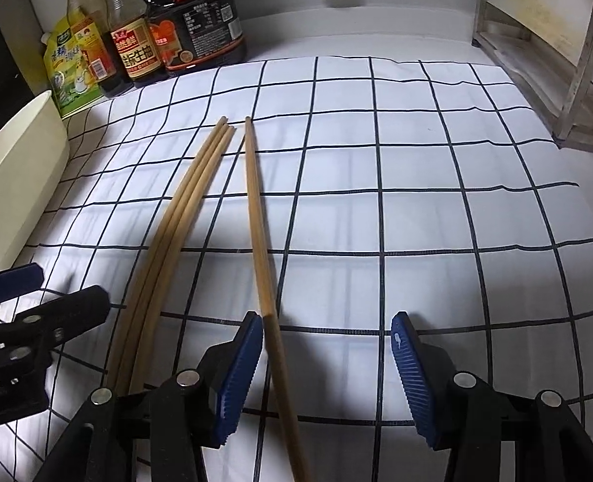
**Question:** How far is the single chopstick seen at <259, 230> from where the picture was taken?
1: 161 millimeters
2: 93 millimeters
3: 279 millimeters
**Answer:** 1

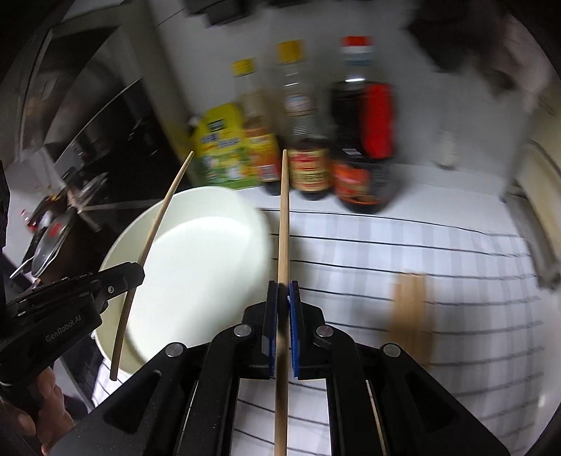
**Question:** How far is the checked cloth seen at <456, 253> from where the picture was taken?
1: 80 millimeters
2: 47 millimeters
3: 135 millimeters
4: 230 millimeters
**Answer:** 4

